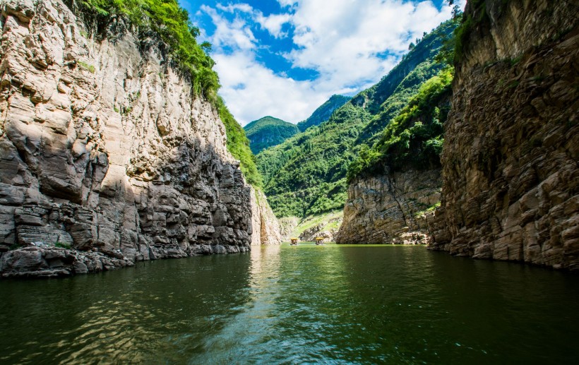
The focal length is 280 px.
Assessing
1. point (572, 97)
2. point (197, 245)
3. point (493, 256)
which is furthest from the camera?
point (197, 245)

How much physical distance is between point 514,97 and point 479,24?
14596mm

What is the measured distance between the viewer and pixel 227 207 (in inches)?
2019

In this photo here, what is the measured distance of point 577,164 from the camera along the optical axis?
16203 millimetres

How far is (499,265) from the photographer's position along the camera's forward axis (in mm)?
20578

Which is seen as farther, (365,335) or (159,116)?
(159,116)

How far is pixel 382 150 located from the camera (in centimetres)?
7712

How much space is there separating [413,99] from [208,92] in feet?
186

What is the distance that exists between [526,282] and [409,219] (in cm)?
4784

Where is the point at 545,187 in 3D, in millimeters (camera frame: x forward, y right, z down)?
(17953, 16406, 317)

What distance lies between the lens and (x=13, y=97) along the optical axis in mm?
20250

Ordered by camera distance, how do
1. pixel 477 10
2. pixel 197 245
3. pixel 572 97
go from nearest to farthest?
pixel 572 97 → pixel 477 10 → pixel 197 245

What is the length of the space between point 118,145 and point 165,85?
15.6m

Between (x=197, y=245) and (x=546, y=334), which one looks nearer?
(x=546, y=334)

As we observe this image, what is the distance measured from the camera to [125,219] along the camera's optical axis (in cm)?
2844

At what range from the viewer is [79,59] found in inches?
1022

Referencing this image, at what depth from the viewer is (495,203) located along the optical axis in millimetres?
25109

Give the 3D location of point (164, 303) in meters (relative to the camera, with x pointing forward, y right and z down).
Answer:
(12.67, -5.64, 5.49)

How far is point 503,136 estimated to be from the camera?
79.6ft

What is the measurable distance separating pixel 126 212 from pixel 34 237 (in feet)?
35.9

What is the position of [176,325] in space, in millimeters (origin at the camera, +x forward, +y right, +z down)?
(9945, -4024, 5064)

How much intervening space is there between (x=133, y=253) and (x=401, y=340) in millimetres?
26532

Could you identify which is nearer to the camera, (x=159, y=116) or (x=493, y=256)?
(x=493, y=256)
